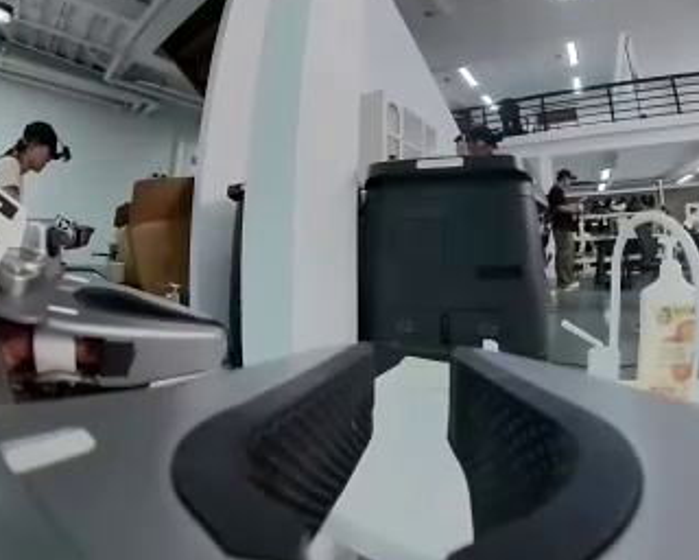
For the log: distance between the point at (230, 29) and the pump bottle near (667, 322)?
Around 2.123 m
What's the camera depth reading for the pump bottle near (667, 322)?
Around 0.392 m
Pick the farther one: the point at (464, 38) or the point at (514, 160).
The point at (464, 38)
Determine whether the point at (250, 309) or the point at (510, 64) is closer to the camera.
The point at (250, 309)
